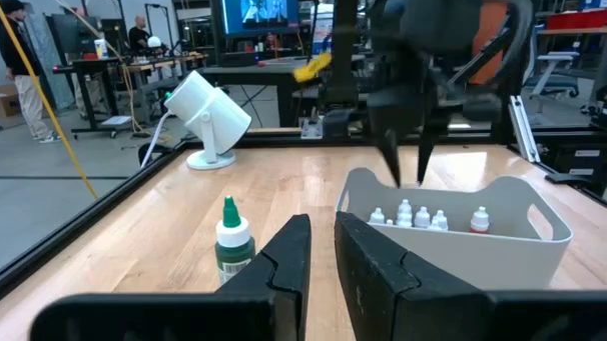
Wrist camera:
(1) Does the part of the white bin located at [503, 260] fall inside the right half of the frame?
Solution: yes
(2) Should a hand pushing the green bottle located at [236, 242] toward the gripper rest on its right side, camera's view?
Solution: no
